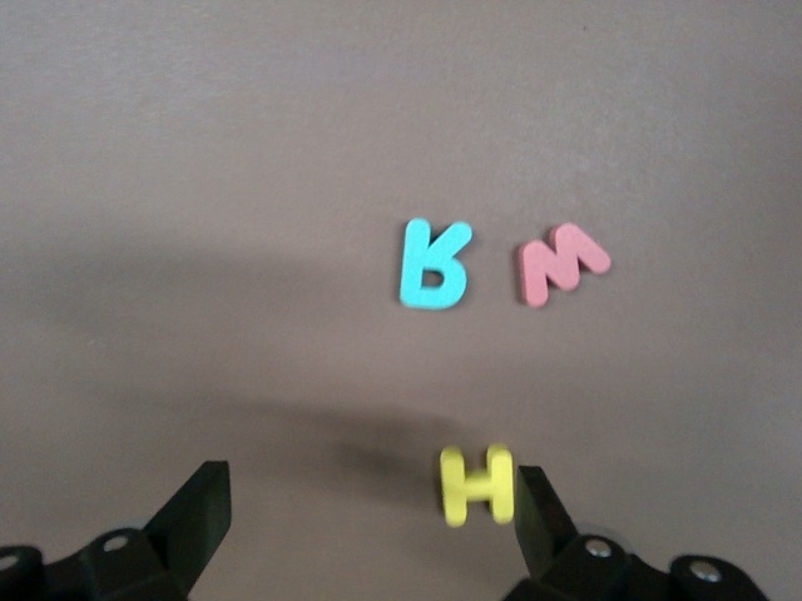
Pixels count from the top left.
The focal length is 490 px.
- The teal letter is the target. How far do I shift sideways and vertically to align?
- 1.8 centimetres right and 7.9 centimetres up, then it's aligned.
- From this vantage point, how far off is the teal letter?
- Close to 18.8 centimetres.
